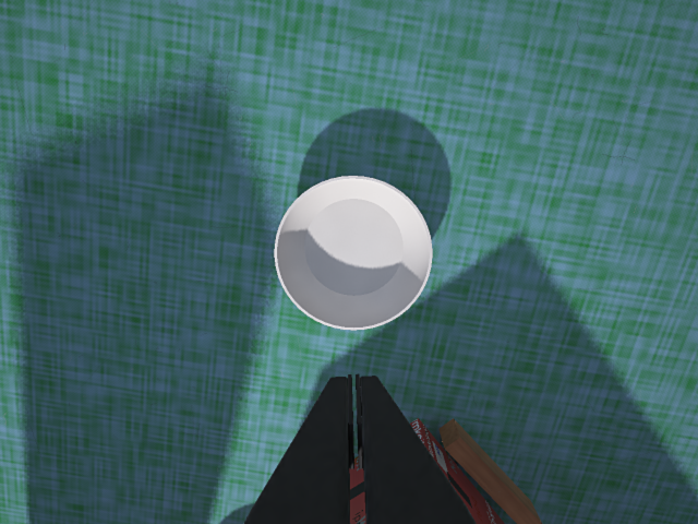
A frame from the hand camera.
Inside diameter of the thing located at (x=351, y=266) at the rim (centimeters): 7.3
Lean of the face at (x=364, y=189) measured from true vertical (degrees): 36
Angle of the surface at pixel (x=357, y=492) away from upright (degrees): 0
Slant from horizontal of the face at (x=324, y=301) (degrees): 53
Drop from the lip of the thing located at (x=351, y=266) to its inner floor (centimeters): 1.9
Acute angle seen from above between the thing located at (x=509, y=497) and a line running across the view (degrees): 48
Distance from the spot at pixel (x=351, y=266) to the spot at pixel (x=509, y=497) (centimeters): 16.0
